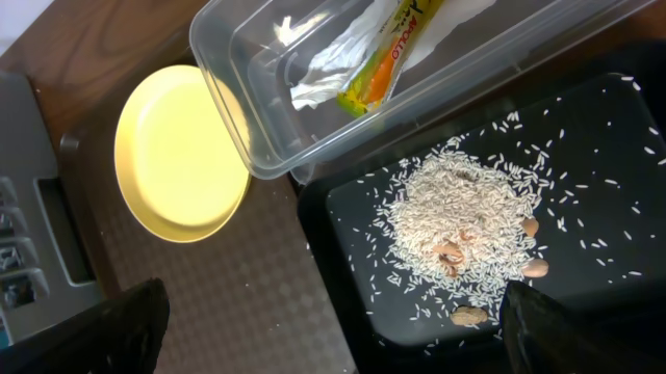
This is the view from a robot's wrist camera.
**Question:** Of the two upright gridlines in a rule-of-thirds overlay, which one, left or right, is closer to the black tray at (602, 102)?
**Answer:** right

**Question:** Which half of the picture would contain the part of the black tray at (602, 102), left or right, after a flip that keeps the left and right edges where they are?
**Answer:** right

